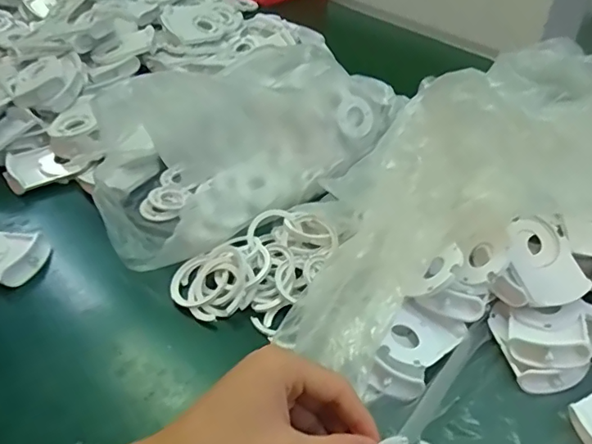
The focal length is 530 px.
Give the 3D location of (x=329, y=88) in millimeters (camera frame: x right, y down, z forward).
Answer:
(38, -146, 569)

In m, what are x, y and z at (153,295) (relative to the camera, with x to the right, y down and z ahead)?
(-0.120, 0.063, 0.472)

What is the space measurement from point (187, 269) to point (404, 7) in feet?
5.324

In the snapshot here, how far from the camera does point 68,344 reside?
43.5 cm

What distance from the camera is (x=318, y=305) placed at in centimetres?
38.5

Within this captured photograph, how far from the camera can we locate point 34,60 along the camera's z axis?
0.674 meters

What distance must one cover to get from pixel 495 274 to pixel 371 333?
0.120 metres

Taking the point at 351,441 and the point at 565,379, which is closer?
the point at 351,441

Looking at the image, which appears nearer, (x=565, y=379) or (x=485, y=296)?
(x=565, y=379)

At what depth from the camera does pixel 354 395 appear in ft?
1.003

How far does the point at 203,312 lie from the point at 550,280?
0.939ft

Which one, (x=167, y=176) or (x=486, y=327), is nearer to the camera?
(x=486, y=327)

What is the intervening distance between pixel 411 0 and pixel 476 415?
1719 mm

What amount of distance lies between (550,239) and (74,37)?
603 millimetres

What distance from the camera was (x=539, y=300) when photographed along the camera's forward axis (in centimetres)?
40.6

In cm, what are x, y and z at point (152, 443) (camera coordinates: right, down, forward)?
(-7.0, 11.0, 27.5)

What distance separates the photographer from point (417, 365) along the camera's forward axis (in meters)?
0.382

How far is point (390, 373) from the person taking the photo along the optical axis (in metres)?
0.383

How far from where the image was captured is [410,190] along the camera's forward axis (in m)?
0.403

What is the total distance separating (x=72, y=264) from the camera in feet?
1.696

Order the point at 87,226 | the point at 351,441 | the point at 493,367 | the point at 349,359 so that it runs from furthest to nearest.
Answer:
the point at 87,226
the point at 493,367
the point at 349,359
the point at 351,441

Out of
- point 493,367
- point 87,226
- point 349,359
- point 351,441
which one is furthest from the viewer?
point 87,226

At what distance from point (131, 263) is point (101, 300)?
3.9cm
